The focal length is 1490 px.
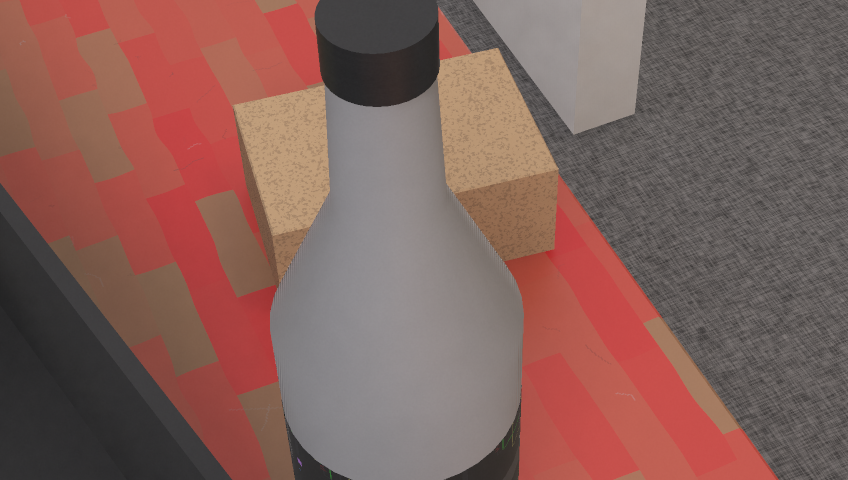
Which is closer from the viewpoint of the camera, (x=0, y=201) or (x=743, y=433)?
(x=0, y=201)

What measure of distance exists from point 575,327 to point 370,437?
262 mm

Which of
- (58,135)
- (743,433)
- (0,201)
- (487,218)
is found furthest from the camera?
(58,135)

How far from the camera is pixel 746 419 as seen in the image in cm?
167.7

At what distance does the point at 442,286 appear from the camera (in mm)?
408

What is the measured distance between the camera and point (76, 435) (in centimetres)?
64.1

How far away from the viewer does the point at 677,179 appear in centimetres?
192.9

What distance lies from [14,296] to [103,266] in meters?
0.074

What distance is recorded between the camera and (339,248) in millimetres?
405

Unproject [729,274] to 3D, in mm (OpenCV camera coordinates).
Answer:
(372, 42, 1819)

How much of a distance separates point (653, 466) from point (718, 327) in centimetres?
116.6

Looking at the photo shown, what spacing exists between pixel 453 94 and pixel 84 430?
0.746ft

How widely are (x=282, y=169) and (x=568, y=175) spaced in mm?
1293

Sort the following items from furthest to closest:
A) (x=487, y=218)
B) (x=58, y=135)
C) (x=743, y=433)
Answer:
1. (x=58, y=135)
2. (x=487, y=218)
3. (x=743, y=433)

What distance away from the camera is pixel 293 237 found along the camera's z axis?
2.135ft

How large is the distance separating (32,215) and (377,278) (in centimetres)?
37.7

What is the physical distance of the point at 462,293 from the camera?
414 mm

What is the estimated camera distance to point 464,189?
660mm

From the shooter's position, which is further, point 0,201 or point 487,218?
point 487,218

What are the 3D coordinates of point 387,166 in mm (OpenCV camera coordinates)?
(-9, -19, 379)

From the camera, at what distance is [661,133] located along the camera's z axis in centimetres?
198.6

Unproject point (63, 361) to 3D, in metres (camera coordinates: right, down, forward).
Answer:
(-0.148, 0.050, 0.614)
